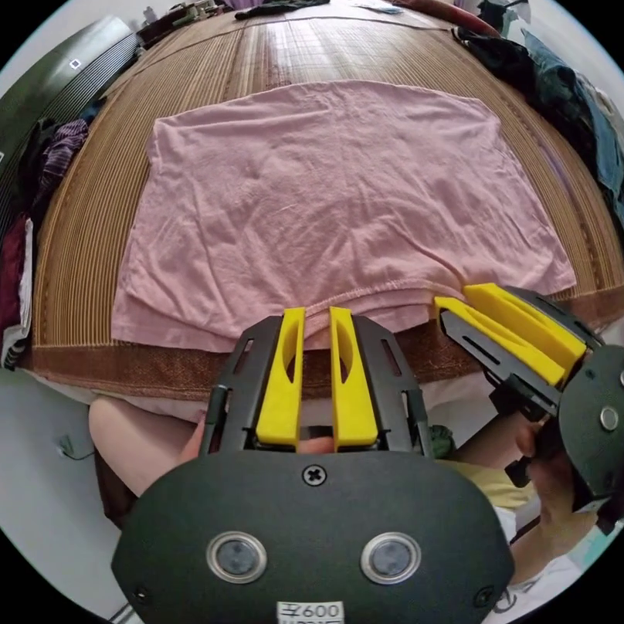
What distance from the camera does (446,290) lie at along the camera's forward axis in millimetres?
348

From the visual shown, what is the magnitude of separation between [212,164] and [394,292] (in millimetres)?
487

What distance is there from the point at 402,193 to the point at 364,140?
0.166 meters

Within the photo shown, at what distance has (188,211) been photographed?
392 mm

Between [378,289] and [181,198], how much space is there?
46.3 cm

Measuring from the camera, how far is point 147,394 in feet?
1.201

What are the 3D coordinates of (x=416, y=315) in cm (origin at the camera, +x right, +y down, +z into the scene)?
(18.4, 0.6, 35.5)

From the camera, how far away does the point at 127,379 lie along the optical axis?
14.51 inches

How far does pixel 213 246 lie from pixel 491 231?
58.0cm

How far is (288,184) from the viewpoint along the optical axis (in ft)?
1.277

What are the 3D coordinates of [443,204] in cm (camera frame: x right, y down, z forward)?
(27.2, -22.2, 36.7)

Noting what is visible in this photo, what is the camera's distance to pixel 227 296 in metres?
0.369

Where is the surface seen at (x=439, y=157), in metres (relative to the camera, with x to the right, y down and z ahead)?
(0.301, -0.362, 0.380)

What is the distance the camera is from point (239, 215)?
15.28 inches

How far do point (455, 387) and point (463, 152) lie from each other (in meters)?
0.565

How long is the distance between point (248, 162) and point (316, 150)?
0.498 feet

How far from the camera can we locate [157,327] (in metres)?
0.372

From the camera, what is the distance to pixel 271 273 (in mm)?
373
